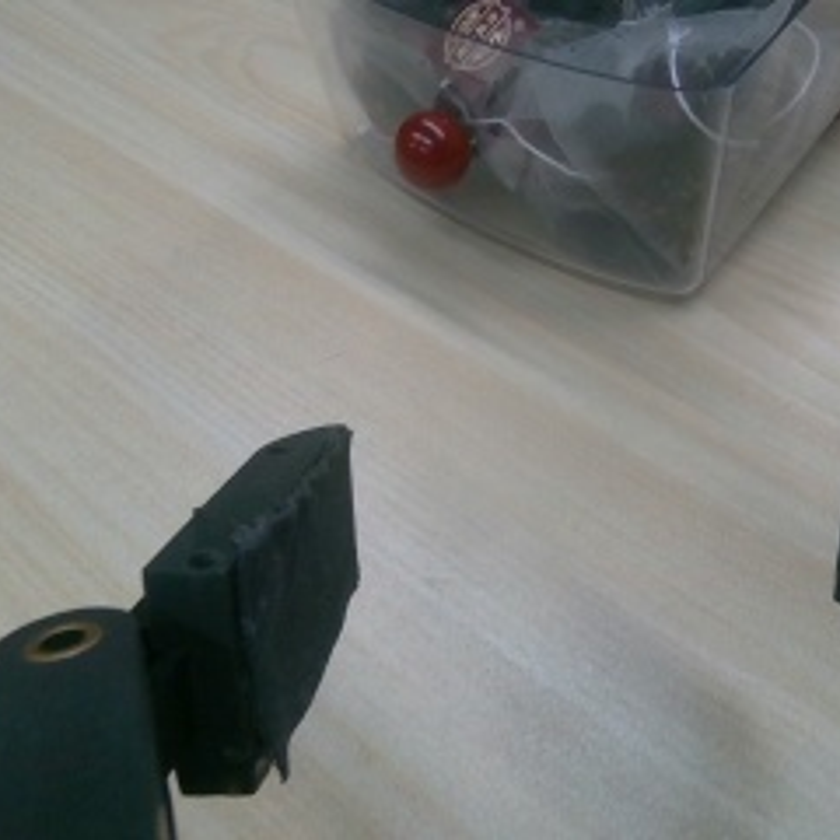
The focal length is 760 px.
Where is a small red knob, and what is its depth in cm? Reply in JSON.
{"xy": [432, 138], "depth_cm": 16.4}
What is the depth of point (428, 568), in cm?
14.0
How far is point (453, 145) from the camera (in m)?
0.166
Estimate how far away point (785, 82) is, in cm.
15.8
